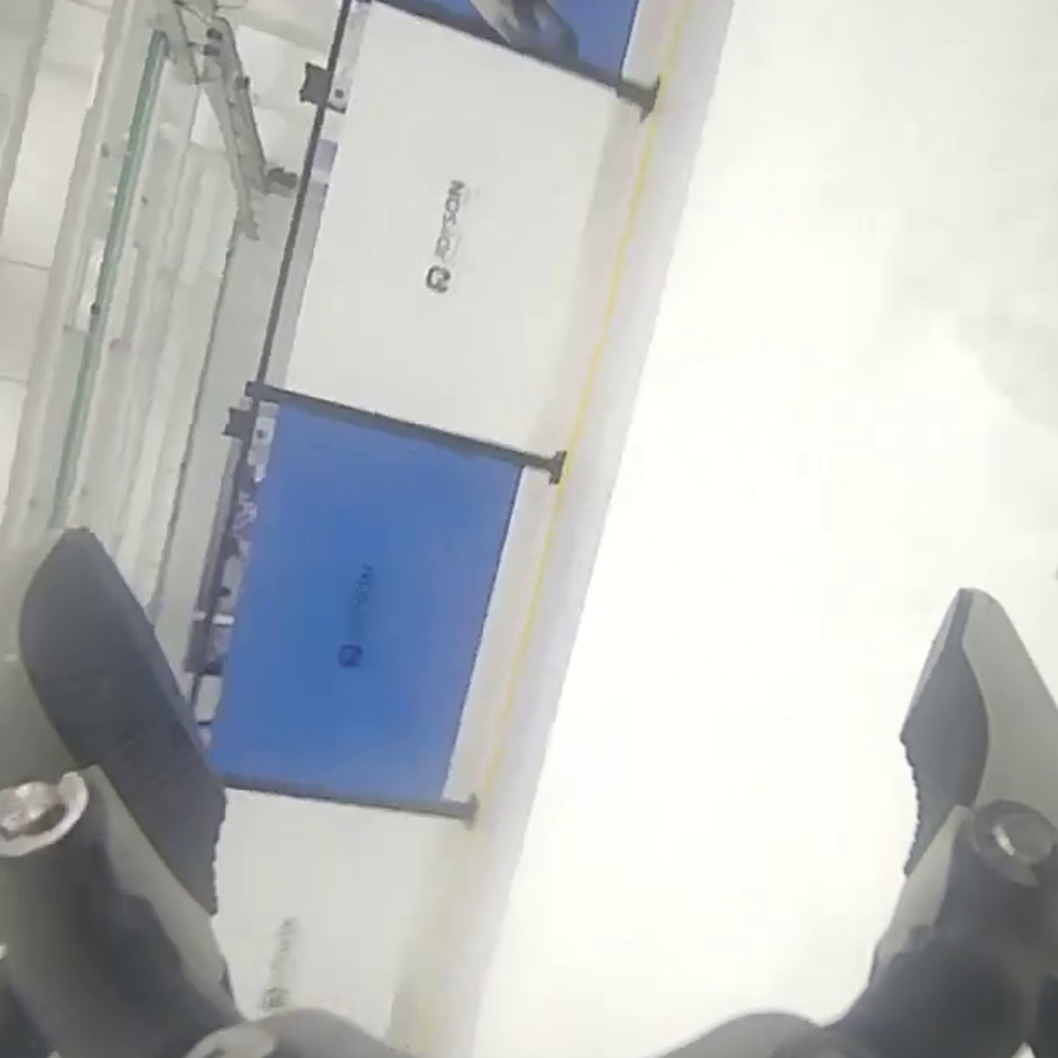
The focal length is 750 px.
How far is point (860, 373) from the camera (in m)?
0.340
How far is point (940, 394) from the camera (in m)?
0.288
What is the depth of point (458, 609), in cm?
284.5
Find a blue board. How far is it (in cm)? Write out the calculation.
Position in the image: (378, 531)
Edge pixels: (316, 793), (402, 431)
Apparent size = √((402 − 316)² + (793 − 431)²) = 372 px
True size ≈ 139.7 cm
Distance from the camera = focal length × true size ÷ apparent size = 750 × 139.7 ÷ 372 = 281.7 cm
